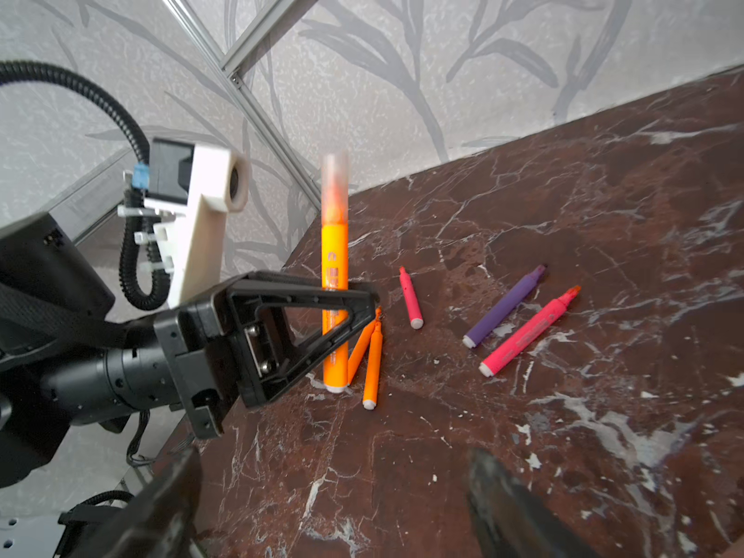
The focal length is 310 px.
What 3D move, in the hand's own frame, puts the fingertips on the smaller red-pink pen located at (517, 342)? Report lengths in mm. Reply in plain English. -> The hand-frame displacement from the fingertips to the smaller red-pink pen located at (517, 342) is 186 mm to the right, 101 mm down and 186 mm forward.
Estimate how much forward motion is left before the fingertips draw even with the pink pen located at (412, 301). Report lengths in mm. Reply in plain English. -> Along the tool axis, the pink pen located at (412, 301) sits beyond the tool tip by 309 mm.
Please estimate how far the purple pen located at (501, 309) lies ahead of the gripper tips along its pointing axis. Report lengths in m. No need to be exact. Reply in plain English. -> Only counting the approach direction, the purple pen located at (501, 309) is forward of the fingertip plane by 0.23 m.
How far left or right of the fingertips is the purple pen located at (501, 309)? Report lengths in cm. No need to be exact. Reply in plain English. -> Measured left/right from the fingertips, the purple pen located at (501, 309) sits 19 cm to the right.
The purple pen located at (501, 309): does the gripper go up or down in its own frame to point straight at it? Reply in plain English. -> To aim directly at the purple pen located at (501, 309), the end effector must shift, in its own frame, down.
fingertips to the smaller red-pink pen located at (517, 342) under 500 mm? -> yes
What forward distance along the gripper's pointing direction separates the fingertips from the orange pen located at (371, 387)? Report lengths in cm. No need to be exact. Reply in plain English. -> Measured along the approach axis, the fingertips are short of the orange pen located at (371, 387) by 22 cm.
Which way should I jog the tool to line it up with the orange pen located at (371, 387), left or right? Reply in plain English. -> Relative to the end effector, the orange pen located at (371, 387) falls on the right.
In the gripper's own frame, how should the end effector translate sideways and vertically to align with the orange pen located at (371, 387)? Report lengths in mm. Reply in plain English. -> To center the orange pen located at (371, 387) on the tool axis, the gripper moves 53 mm to the right and 188 mm down.
